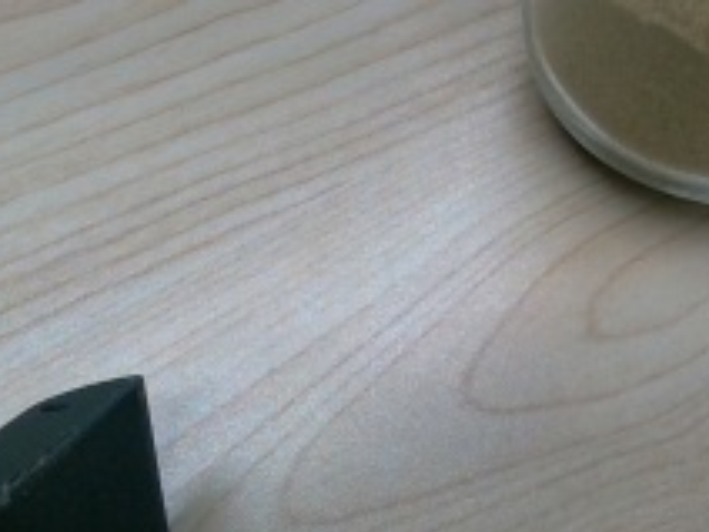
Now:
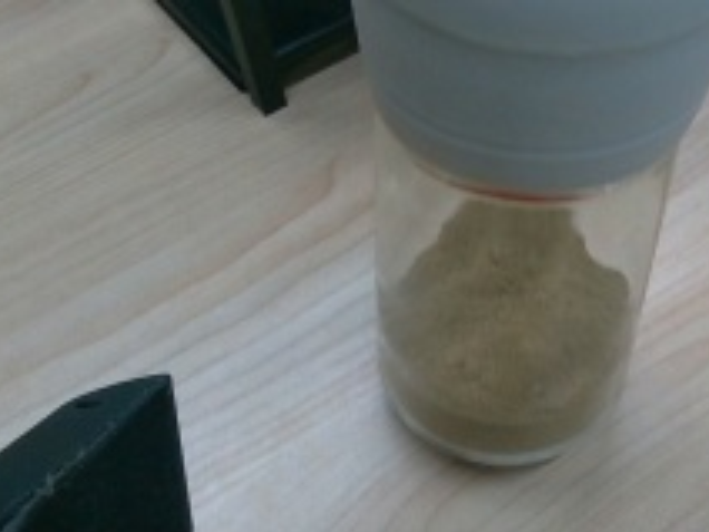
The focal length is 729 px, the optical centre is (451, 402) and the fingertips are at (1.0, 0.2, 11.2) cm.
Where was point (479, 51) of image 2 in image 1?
out of view
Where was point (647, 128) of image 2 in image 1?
out of view
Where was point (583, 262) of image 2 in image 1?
out of view
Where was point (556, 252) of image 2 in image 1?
out of view
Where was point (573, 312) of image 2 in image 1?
out of view
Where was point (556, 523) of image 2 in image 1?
out of view
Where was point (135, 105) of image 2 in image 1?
out of view
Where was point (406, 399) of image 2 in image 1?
[587, 75]
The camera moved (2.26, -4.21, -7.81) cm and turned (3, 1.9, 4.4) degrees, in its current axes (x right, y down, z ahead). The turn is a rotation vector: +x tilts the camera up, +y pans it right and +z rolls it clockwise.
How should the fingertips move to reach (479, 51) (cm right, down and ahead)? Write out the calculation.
In image 1: out of view, so can't triangulate
Depth ≈ 10.3 cm
Right of the camera = (x − centre x) × depth ÷ focal length = (479 − 451) × 10.3 ÷ 729 = 0.4 cm
Down from the camera = (y − centre y) × depth ÷ focal length = (51 − 402) × 10.3 ÷ 729 = -5.0 cm
Offset = (right, down, depth) − fingertips = (0.4, -5.0, 10.3) − (1.0, 0.2, 11.2) = (-0.6, -5.2, -0.9) cm
Between the fingers? no
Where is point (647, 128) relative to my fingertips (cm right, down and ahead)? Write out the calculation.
In image 1: out of view, so can't triangulate
Depth ≈ 11.7 cm
Right of the camera = (x − centre x) × depth ÷ focal length = (647 − 451) × 11.7 ÷ 729 = 3.1 cm
Down from the camera = (y − centre y) × depth ÷ focal length = (128 − 402) × 11.7 ÷ 729 = -4.4 cm
Offset = (right, down, depth) − fingertips = (3.1, -4.4, 11.7) − (1.0, 0.2, 11.2) = (2.1, -4.6, 0.5) cm
Between the fingers? no
